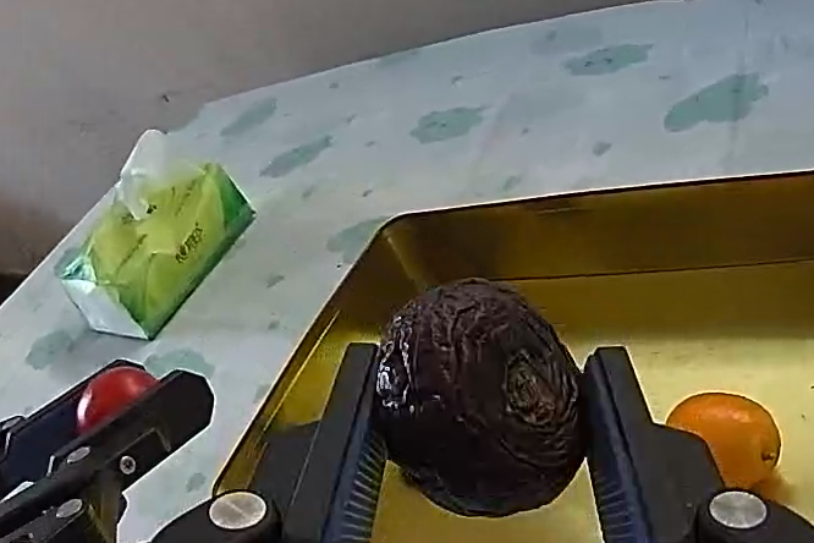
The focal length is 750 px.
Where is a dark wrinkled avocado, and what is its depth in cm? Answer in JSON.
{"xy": [478, 417], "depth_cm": 10.0}
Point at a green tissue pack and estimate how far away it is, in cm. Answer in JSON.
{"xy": [166, 224], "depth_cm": 50.1}
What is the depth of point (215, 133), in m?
0.76
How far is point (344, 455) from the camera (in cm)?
8.8
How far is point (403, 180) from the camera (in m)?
0.51
